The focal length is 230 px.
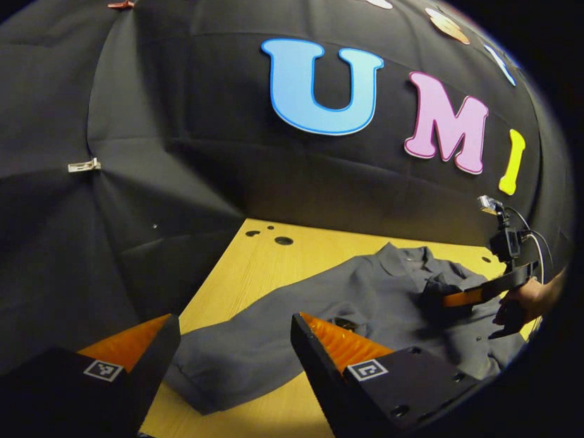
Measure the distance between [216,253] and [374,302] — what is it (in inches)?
20.50

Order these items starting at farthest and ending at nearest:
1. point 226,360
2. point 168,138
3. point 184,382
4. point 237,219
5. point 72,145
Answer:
point 237,219
point 168,138
point 72,145
point 226,360
point 184,382

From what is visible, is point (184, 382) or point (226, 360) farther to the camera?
point (226, 360)

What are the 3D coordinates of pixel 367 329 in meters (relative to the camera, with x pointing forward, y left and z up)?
(0.328, -0.140, -0.204)

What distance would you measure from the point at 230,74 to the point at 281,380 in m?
0.726

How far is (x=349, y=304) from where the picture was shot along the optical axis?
38.4 centimetres

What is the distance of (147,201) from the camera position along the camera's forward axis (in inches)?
21.61

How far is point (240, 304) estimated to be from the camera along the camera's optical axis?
351 mm

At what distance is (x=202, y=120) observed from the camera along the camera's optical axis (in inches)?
21.15

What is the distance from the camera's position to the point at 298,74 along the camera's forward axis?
481mm

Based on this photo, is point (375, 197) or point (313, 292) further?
point (375, 197)

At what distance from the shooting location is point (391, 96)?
20.01 inches

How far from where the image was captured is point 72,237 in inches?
13.57

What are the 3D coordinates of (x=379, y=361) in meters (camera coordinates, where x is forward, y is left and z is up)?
(0.074, -0.043, -0.067)

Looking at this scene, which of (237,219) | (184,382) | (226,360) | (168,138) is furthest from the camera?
(237,219)

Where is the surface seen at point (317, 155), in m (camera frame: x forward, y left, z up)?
(0.608, -0.076, 0.197)

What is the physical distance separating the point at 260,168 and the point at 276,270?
0.333 meters

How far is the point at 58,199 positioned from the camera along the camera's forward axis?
29.6 centimetres

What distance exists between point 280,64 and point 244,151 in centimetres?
30.3

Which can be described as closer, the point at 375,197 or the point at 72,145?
the point at 72,145

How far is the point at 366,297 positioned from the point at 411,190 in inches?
17.01

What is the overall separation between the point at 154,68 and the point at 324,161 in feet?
1.944

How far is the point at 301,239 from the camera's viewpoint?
2.118 feet
